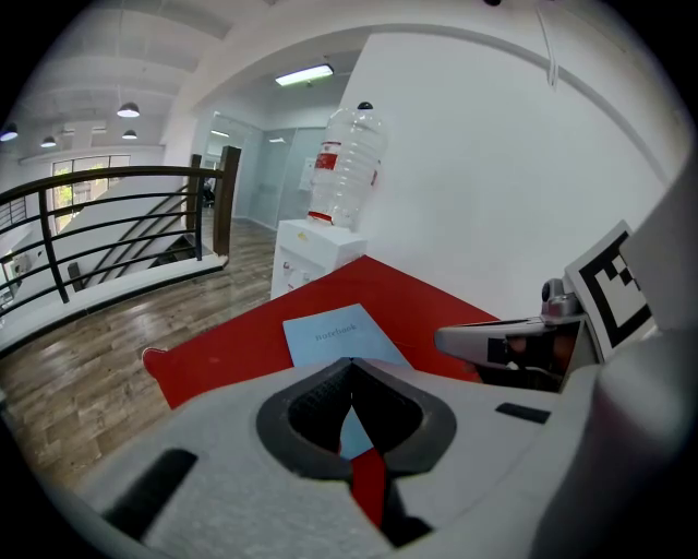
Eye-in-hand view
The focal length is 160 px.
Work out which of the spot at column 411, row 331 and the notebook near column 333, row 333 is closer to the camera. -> notebook near column 333, row 333
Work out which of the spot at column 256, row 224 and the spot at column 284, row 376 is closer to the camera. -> spot at column 284, row 376
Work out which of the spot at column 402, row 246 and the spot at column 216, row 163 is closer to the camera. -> spot at column 402, row 246
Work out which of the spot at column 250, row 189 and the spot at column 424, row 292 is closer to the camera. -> spot at column 424, row 292
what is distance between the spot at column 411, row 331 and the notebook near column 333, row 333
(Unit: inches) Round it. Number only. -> 8
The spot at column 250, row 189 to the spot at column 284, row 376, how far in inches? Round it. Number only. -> 201
